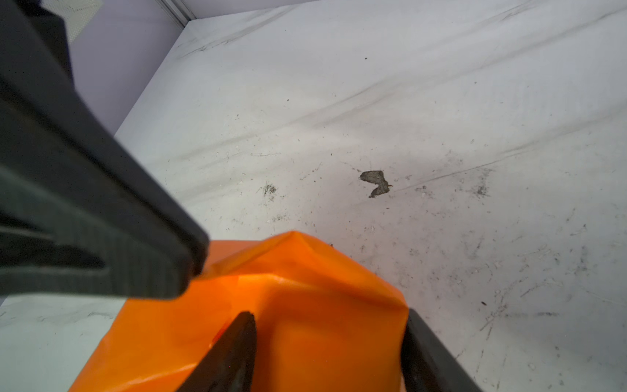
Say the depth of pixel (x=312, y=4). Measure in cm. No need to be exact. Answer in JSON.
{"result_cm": 39}
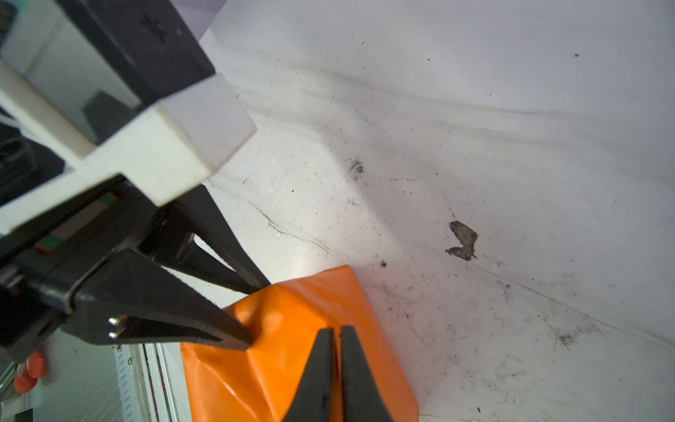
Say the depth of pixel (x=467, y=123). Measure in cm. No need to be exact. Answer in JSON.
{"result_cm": 22}
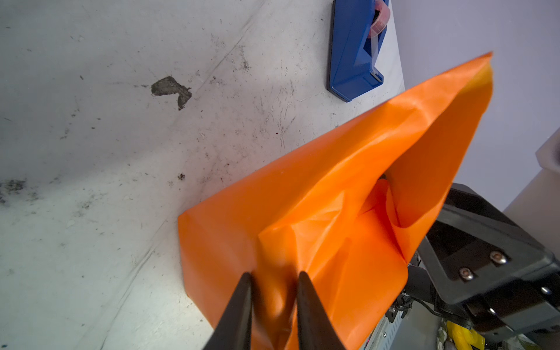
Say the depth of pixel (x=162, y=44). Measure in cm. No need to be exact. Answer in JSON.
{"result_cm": 17}
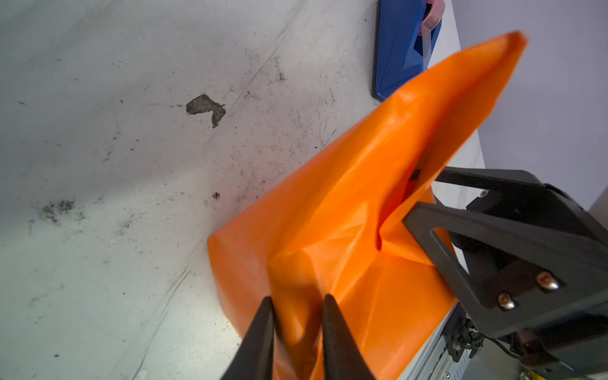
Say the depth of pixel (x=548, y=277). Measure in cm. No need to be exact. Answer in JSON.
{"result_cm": 10}
